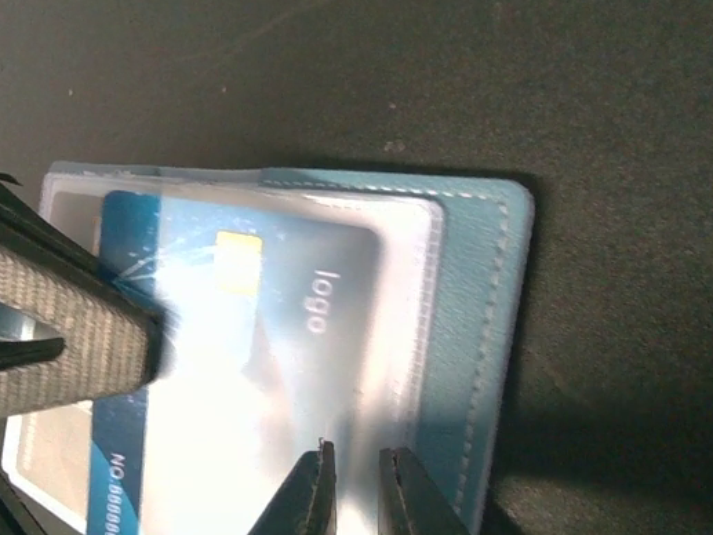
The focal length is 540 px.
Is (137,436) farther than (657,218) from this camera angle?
Yes

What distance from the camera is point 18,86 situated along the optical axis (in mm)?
204

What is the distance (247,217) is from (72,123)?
0.379 feet

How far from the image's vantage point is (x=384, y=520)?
8.0 cm

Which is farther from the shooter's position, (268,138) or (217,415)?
(268,138)

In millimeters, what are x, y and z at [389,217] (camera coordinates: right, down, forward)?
(6, -8, 92)

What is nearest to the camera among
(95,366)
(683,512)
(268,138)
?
(683,512)

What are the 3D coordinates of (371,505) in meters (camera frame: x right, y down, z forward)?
(0.003, 0.041, 0.092)

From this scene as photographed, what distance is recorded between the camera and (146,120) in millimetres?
156

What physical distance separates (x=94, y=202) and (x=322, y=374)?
6.3 centimetres

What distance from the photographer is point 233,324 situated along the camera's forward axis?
101 millimetres

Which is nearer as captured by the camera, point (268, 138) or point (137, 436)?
point (137, 436)

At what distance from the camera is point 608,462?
0.270ft

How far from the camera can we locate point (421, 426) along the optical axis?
9.0 centimetres

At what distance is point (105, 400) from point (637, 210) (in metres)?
0.11

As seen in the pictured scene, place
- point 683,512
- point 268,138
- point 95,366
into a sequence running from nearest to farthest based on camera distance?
point 683,512
point 95,366
point 268,138

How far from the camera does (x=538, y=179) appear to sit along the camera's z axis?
3.64 inches

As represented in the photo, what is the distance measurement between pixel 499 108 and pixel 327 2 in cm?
5.1

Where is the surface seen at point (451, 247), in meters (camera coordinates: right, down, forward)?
(0.016, -0.003, 0.090)

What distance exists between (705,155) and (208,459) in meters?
0.10

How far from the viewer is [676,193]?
0.08 m

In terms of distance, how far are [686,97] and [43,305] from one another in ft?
0.36

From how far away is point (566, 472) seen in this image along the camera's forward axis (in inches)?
3.36
